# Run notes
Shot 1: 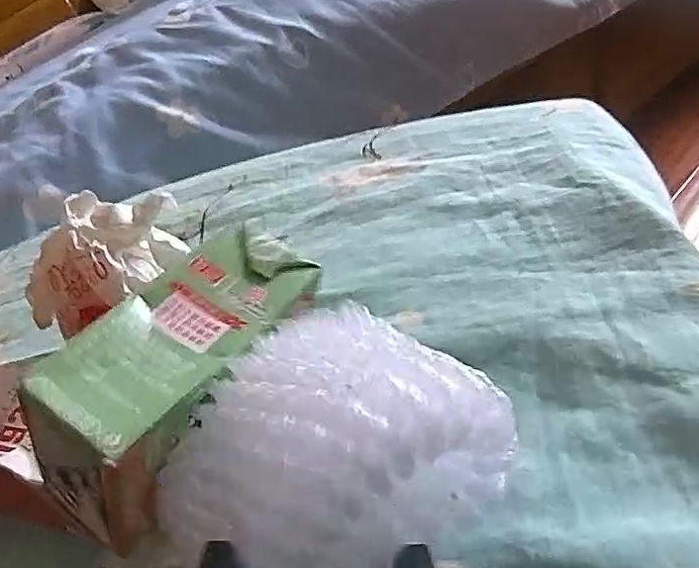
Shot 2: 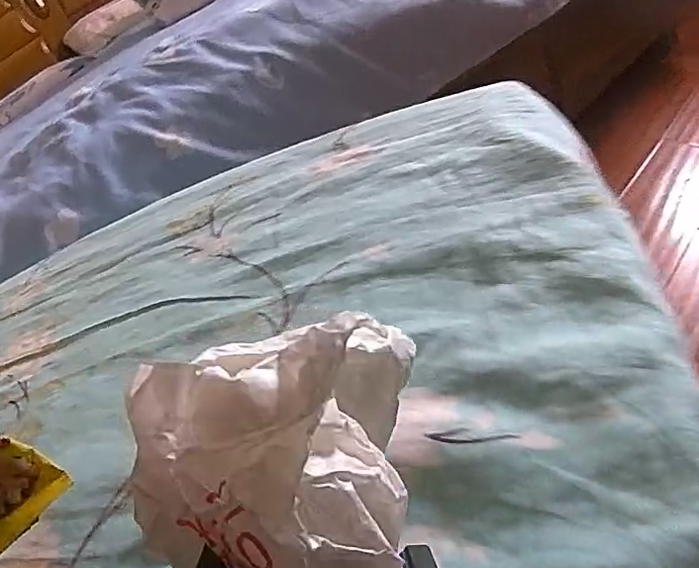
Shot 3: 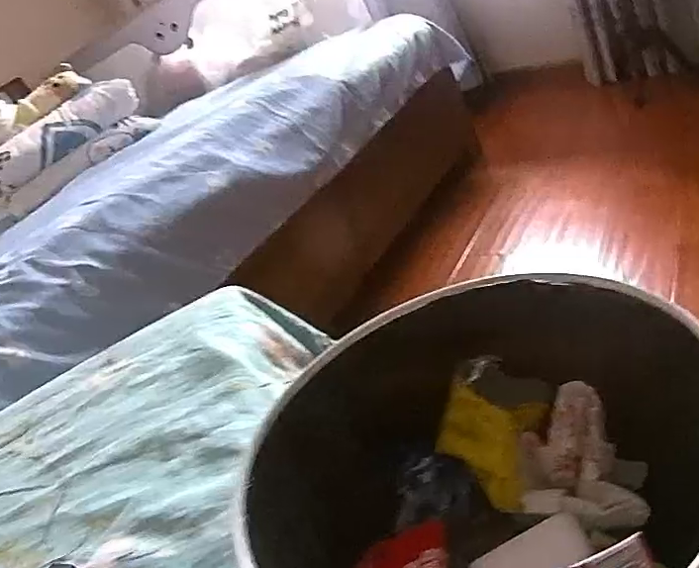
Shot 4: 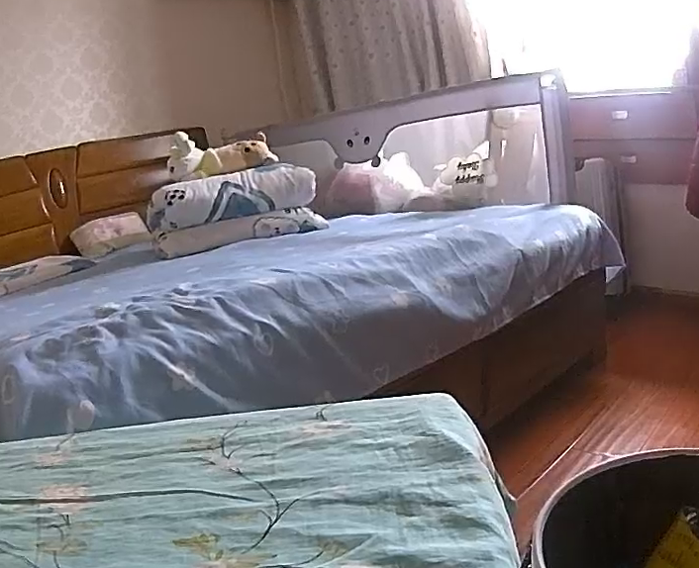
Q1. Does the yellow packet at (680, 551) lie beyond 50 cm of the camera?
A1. no

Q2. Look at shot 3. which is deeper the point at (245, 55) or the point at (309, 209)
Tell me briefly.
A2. Probably the point at (245, 55).

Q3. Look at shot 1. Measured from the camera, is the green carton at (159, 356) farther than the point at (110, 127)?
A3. no

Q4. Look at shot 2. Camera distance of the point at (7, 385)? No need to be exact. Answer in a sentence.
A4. It's about 33 cm away.

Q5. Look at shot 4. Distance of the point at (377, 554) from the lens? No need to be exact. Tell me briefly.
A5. Close to 33 cm.

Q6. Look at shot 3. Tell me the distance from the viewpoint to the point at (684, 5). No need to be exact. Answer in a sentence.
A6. The camera is 185 cm from the point at (684, 5).

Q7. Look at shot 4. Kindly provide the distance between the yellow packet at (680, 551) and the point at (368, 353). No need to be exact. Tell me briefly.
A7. Somewhere around 76 cm.

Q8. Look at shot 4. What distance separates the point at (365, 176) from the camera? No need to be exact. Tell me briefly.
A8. About 255 cm.

